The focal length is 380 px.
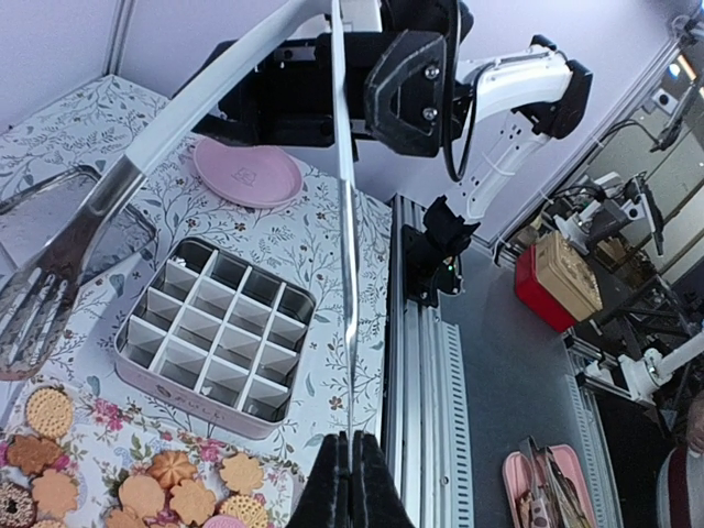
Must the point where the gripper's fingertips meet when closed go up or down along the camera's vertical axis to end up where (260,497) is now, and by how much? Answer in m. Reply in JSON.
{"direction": "down", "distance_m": 0.182}

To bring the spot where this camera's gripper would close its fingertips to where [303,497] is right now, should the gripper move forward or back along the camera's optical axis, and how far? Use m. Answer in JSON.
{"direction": "back", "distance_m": 0.030}

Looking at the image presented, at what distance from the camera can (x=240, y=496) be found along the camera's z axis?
29.3cm

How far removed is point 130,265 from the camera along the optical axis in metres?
0.409

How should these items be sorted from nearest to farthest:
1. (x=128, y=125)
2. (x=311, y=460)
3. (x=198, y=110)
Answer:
(x=198, y=110)
(x=311, y=460)
(x=128, y=125)

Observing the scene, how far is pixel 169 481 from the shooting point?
27.1cm

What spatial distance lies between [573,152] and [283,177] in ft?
2.109

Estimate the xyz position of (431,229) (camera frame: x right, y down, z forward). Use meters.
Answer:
(0.141, -0.051, 0.626)

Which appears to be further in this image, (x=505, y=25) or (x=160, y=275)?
(x=505, y=25)

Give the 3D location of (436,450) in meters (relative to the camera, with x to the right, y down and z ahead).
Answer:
(0.116, 0.253, 0.445)

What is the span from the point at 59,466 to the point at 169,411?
0.129 m

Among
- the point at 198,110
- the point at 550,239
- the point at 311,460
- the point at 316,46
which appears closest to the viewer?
the point at 198,110

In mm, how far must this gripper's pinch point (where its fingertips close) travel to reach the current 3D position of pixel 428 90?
160

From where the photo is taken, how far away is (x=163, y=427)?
302 millimetres

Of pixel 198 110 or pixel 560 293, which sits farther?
pixel 560 293

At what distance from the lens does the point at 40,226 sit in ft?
1.199

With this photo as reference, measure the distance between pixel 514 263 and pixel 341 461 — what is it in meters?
0.961

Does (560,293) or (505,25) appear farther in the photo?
(560,293)

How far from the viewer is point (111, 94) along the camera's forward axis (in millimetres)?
599

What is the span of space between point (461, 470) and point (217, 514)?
0.322 m

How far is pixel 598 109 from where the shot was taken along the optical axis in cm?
65.9

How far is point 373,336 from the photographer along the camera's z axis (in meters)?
0.533

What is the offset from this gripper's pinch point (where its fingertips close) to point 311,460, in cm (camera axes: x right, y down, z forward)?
(-4.0, 16.6, 27.3)

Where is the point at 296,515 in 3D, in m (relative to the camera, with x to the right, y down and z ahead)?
(-0.010, 0.048, 0.058)

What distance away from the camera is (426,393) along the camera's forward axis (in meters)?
0.505

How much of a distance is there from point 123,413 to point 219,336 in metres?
0.126

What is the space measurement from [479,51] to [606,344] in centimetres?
333.6
